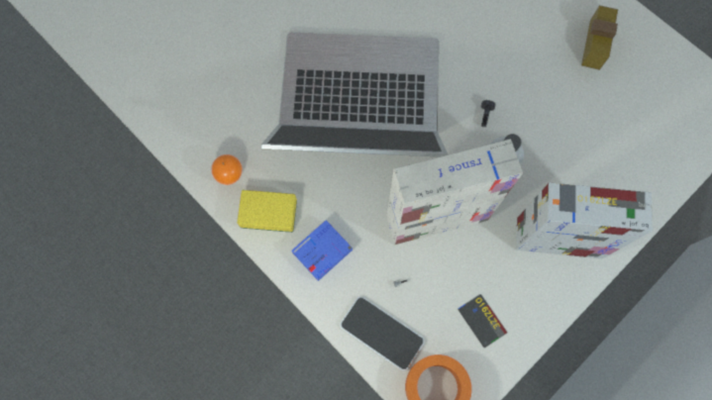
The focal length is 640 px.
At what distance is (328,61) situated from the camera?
4.347 ft

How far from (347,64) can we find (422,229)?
15.66 inches

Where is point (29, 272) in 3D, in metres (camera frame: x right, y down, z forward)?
(-0.978, 0.218, 1.894)

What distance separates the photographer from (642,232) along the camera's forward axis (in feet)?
3.334

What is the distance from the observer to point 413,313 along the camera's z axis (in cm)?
118.6

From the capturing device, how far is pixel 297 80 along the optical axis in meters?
1.312

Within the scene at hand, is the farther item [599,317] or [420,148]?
[599,317]

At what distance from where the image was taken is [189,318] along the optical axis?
185.3 centimetres

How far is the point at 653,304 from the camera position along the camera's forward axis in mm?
1707

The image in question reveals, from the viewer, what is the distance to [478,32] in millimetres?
1356

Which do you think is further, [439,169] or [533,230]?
[533,230]

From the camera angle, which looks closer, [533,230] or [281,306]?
[533,230]

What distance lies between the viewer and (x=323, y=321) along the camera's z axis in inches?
46.54

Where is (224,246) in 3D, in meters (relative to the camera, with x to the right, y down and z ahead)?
(-0.397, 0.139, 1.915)

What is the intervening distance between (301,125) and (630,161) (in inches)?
25.88

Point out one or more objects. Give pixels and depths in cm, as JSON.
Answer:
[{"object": "box", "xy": [322, 250], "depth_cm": 119.2}, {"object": "bolt", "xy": [487, 109], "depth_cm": 128.3}, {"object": "phone", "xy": [382, 333], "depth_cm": 116.7}]

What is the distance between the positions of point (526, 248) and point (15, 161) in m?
1.621

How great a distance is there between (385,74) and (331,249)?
1.264 ft
